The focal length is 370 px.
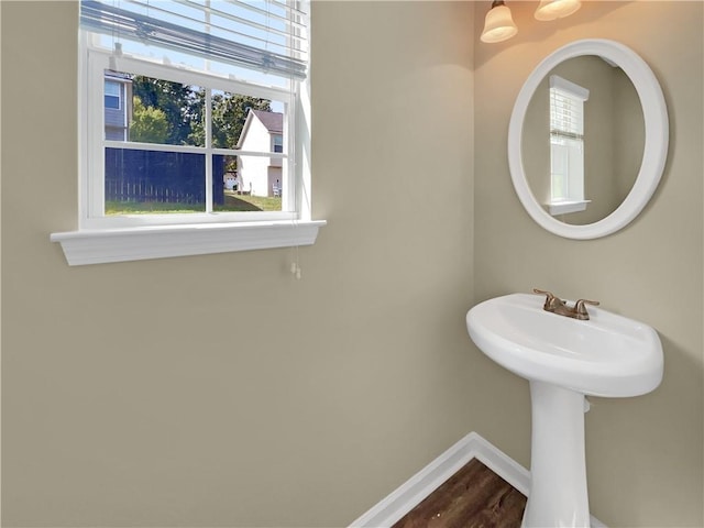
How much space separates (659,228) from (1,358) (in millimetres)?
1836

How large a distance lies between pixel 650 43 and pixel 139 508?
6.78 feet

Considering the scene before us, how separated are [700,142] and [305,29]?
1275 mm

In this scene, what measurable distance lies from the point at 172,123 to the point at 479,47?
4.69ft

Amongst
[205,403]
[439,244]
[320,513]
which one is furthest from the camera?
[439,244]

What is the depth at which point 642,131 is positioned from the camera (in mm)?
1238

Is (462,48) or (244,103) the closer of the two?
(244,103)

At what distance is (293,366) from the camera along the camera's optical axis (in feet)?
3.89

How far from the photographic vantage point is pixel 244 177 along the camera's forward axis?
1.14 meters

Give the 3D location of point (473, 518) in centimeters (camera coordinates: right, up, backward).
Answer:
(51, -106, -153)

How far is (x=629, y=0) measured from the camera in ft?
4.07

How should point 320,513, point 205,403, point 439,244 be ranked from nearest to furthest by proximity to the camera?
point 205,403 < point 320,513 < point 439,244

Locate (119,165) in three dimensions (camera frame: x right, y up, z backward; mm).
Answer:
(-587, 248, -925)

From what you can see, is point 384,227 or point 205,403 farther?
point 384,227

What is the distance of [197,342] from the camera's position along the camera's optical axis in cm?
100

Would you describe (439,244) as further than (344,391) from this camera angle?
Yes

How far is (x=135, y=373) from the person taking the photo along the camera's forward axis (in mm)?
915

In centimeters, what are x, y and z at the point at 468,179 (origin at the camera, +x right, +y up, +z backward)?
(55, 40, -175)

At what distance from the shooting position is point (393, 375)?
1.49 metres

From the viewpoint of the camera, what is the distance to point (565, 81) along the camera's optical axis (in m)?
1.43

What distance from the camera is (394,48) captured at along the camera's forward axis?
1393mm

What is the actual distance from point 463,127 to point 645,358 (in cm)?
117

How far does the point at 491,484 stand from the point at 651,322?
1007mm
